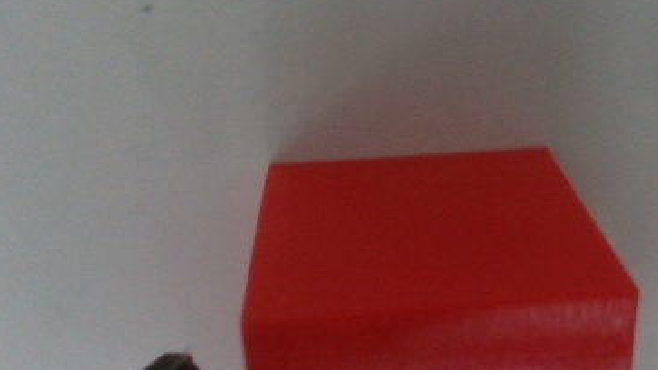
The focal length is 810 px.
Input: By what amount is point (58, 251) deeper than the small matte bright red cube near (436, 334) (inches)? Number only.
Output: 1.9
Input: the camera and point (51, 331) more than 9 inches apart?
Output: No.
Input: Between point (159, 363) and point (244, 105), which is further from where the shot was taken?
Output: point (244, 105)
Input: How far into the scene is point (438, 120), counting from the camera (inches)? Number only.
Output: 5.4
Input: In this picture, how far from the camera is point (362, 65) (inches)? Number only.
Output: 5.2
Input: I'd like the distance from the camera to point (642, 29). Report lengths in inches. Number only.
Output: 5.2
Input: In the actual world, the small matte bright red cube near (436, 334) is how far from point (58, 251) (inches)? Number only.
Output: 3.0
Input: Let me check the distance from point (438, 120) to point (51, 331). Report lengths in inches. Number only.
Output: 3.1
